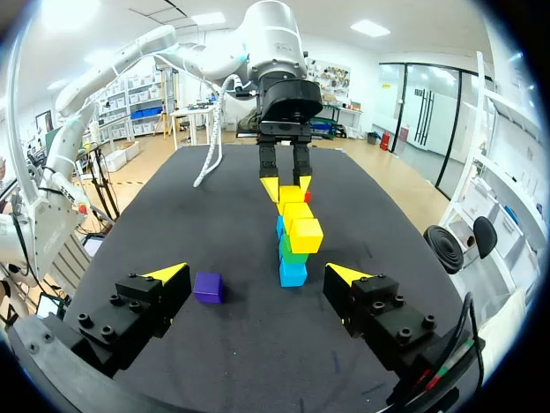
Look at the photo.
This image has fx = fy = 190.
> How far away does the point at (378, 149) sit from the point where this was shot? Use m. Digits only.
3.749
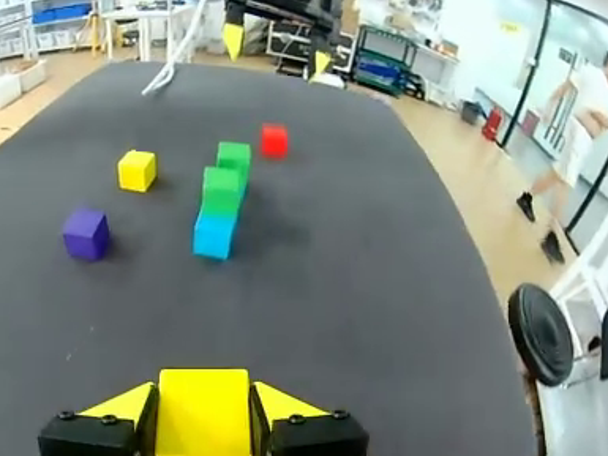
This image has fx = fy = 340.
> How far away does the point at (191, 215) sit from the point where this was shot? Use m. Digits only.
0.308
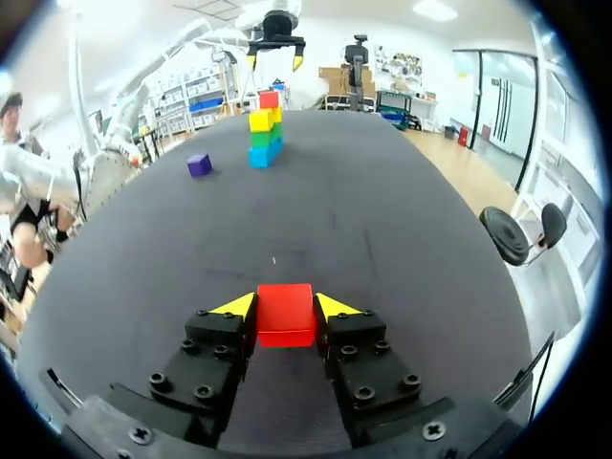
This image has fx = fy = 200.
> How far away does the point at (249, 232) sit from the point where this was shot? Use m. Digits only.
0.205
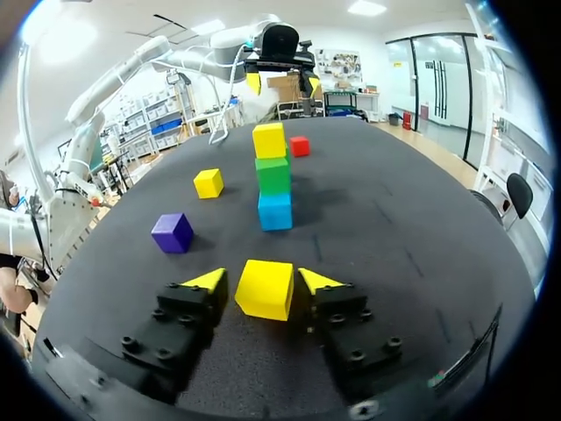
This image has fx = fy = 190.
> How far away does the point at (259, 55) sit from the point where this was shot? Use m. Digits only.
0.279
